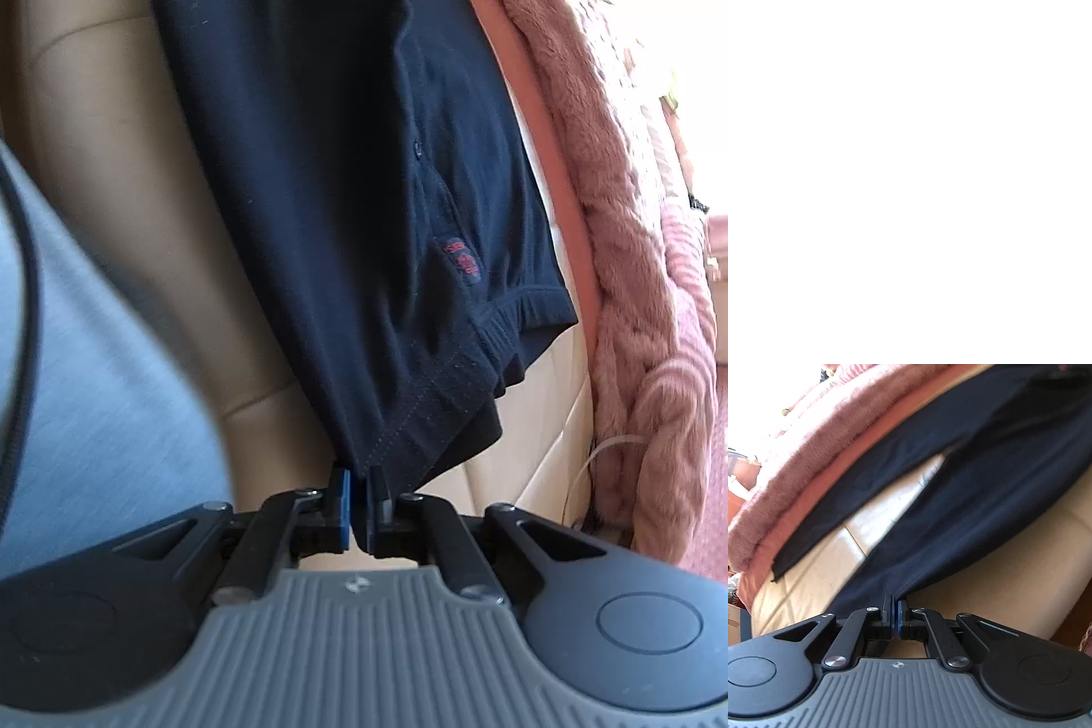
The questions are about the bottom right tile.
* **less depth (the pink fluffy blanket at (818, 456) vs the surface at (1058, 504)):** the surface at (1058, 504)
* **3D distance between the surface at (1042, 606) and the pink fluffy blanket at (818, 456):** 54.0 centimetres
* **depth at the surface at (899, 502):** 29.3 centimetres
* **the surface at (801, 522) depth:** 45.3 centimetres
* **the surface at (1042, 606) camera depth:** 14.7 centimetres
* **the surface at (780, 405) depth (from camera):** 171.5 centimetres
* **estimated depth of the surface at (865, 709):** 3.9 centimetres
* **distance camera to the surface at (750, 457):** 158.0 centimetres
